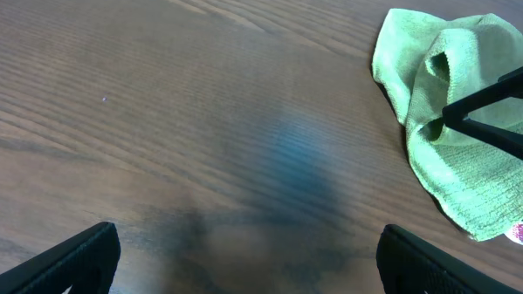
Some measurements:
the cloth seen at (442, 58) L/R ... Right.
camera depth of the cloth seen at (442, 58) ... 9.4 in.
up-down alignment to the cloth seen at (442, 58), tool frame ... 1.1 in up.
